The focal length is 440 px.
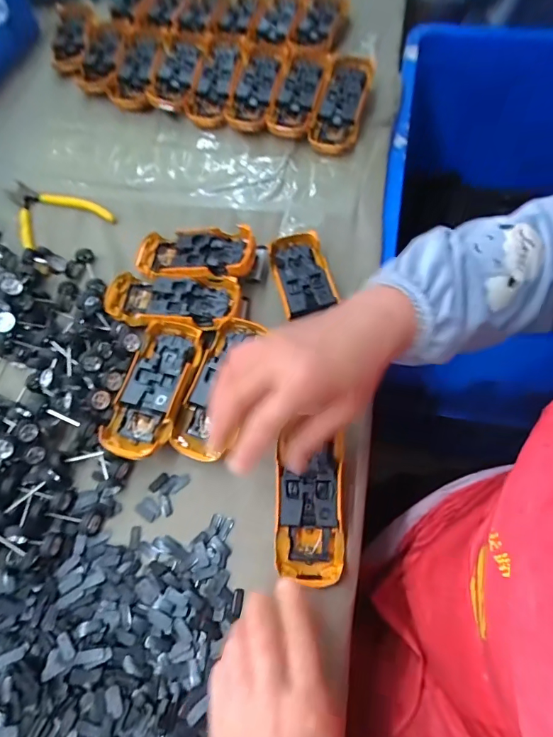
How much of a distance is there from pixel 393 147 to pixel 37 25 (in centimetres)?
57.3

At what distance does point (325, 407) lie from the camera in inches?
11.03

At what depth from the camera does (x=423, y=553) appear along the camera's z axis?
456 millimetres

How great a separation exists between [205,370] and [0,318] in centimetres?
19.5

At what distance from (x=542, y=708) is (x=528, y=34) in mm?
805

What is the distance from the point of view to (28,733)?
308 mm

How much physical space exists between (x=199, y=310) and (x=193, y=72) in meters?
0.352

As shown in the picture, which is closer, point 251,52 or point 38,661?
point 38,661

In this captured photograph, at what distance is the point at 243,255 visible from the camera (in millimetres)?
440

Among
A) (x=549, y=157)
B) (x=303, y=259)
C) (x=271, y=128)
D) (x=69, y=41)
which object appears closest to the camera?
(x=303, y=259)

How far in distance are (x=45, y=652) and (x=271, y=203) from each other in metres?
0.468

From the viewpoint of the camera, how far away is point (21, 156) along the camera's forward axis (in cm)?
54.5

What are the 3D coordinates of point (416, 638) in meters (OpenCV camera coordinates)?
(0.144, 0.278, 0.448)

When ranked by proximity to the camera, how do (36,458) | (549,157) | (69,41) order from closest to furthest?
(36,458) < (69,41) < (549,157)

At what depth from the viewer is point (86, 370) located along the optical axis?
0.390 metres

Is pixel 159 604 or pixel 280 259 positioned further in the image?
pixel 280 259

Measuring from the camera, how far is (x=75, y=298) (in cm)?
45.5

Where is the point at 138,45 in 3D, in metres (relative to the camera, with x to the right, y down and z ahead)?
(-0.185, -0.433, 0.585)

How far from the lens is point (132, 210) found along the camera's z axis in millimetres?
527

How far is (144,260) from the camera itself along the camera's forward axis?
47.6 centimetres

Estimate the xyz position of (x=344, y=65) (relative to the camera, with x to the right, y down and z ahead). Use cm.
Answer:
(8.5, -38.1, 54.9)

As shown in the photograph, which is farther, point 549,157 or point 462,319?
point 549,157

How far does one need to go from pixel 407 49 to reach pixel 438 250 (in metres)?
0.441
